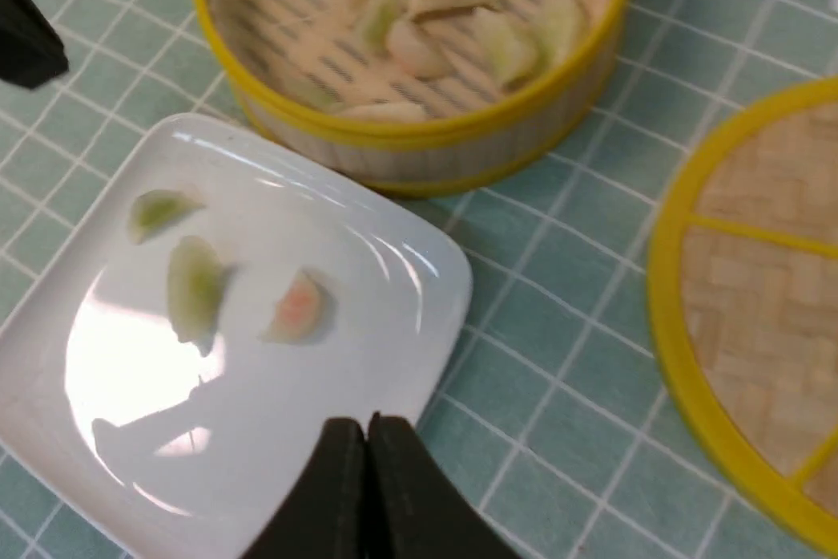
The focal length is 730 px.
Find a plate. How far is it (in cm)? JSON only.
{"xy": [159, 427], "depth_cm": 41.5}
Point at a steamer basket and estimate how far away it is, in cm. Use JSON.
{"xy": [277, 32], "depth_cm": 46.6}
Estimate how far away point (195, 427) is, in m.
0.412
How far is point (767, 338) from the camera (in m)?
0.355
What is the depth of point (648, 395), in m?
0.378
